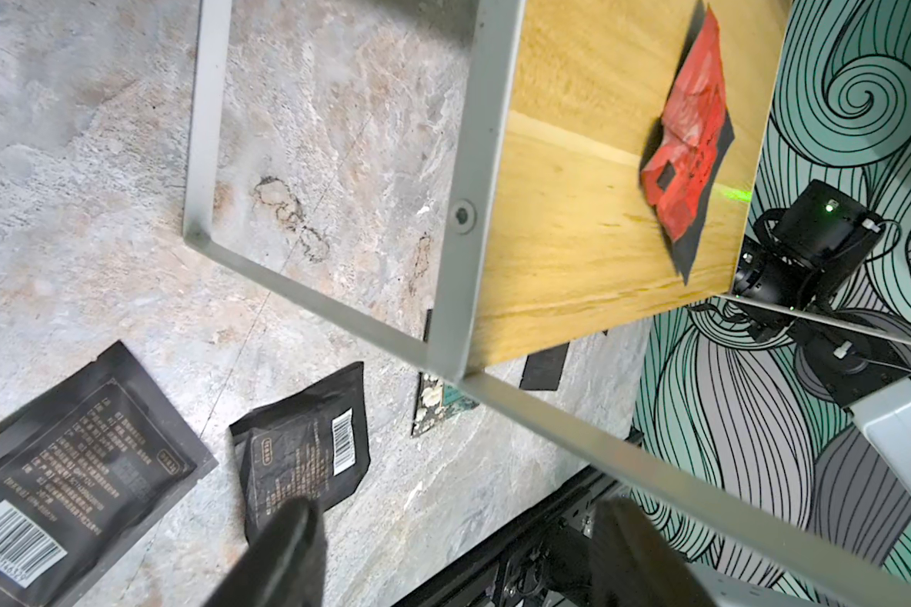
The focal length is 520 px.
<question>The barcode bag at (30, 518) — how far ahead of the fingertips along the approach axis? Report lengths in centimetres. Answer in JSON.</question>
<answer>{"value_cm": 6.9}</answer>
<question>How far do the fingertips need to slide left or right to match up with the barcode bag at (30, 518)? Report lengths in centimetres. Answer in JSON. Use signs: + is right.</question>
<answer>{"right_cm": -16.6}</answer>
